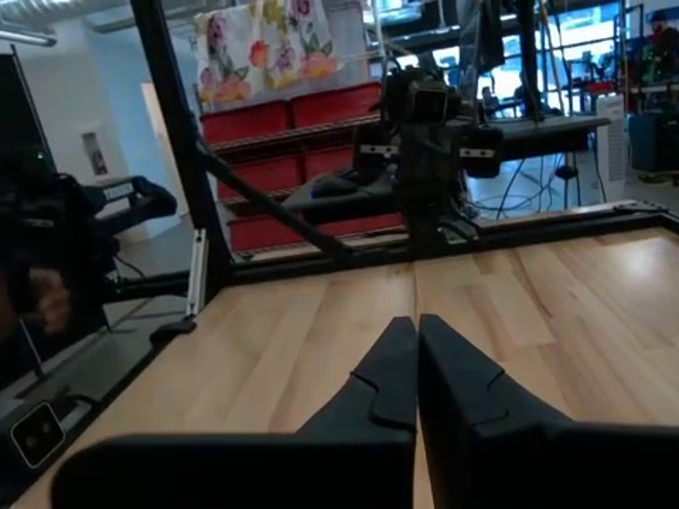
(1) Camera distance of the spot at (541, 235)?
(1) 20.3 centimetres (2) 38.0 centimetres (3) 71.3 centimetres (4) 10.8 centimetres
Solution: (3) 71.3 centimetres
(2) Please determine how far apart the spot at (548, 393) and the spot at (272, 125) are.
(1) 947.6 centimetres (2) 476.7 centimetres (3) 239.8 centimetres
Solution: (3) 239.8 centimetres
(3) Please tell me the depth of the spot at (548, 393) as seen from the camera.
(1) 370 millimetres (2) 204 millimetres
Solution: (1) 370 millimetres
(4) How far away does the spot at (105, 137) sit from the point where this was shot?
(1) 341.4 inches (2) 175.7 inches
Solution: (2) 175.7 inches
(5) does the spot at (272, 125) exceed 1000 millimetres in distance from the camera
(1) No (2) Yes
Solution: (2) Yes
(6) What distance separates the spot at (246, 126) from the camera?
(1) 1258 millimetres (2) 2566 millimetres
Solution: (2) 2566 millimetres
